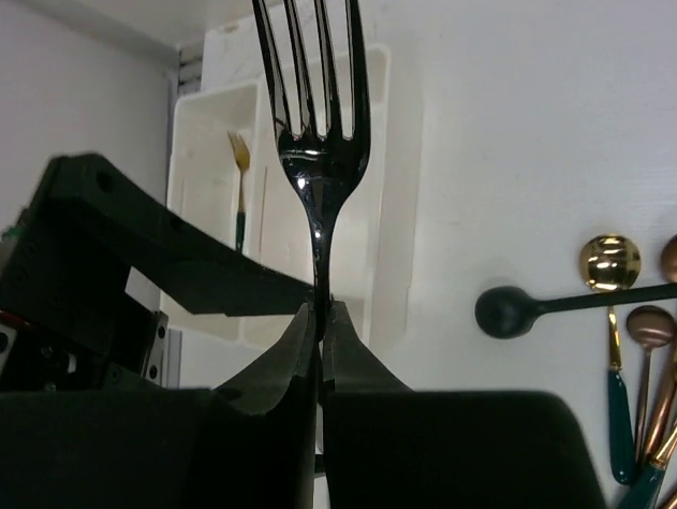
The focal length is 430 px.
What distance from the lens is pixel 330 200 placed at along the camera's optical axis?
4.82 inches

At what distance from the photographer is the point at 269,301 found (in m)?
0.20

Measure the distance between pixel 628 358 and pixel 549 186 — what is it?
14.5 centimetres

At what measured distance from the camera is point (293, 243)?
1.511 feet

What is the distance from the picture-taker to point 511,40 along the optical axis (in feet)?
1.22

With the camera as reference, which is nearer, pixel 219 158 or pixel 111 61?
pixel 219 158

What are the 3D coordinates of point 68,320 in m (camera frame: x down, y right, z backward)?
(0.022, -0.091, -0.142)

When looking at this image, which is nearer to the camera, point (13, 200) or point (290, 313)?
point (290, 313)

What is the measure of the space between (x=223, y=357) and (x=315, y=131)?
0.50 m

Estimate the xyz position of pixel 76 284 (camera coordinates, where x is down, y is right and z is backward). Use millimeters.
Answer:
(10, -91, -147)

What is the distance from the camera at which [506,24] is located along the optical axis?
14.72 inches

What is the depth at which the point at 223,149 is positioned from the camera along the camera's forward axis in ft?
1.79

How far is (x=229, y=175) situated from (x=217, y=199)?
36 millimetres

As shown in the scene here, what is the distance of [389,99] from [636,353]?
10.57 inches

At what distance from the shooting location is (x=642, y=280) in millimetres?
308

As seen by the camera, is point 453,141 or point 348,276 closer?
point 453,141

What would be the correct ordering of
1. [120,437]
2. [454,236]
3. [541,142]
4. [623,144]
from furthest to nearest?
[454,236], [541,142], [623,144], [120,437]

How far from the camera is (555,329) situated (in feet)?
1.12

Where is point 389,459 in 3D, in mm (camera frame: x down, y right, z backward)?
(15, 4, -30)

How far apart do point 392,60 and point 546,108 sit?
0.448 feet

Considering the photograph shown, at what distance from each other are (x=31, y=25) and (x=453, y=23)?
22.31 inches

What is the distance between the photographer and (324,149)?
0.384 ft

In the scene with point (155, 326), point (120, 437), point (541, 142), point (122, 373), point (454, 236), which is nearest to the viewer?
point (120, 437)
